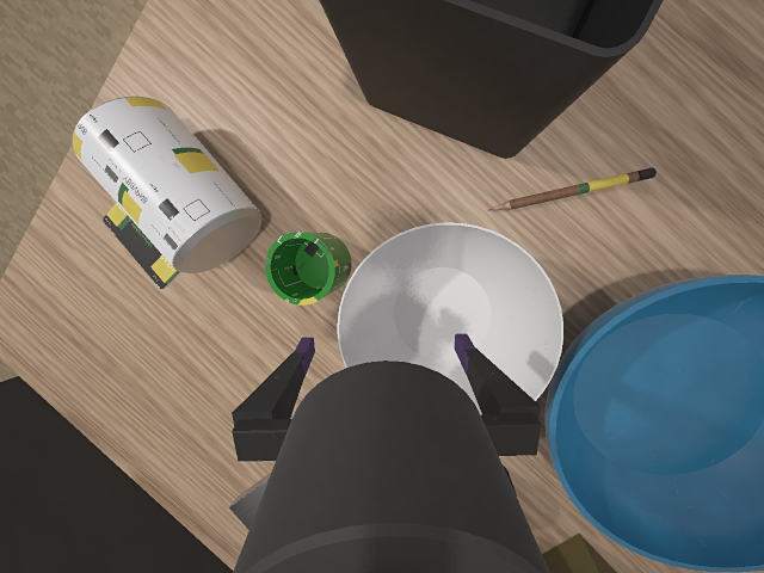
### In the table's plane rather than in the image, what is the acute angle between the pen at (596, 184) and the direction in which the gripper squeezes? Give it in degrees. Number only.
11

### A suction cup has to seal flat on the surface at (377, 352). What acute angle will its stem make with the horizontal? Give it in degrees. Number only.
34

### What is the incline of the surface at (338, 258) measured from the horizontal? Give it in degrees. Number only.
89

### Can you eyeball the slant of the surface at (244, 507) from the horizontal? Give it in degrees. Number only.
1

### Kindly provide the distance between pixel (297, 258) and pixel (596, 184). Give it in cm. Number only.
23.3

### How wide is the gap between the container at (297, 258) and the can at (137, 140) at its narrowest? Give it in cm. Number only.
2.8

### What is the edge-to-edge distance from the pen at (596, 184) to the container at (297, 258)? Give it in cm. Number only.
11.5

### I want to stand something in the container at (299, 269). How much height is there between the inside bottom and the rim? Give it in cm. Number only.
4.3

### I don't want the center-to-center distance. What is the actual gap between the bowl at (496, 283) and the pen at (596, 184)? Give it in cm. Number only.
4.1

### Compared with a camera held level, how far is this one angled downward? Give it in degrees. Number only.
77

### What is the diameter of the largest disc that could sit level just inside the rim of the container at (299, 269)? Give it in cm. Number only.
4.4

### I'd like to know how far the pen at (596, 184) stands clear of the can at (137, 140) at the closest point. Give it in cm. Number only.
17.6

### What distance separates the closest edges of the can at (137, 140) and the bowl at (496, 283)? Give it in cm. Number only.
9.1

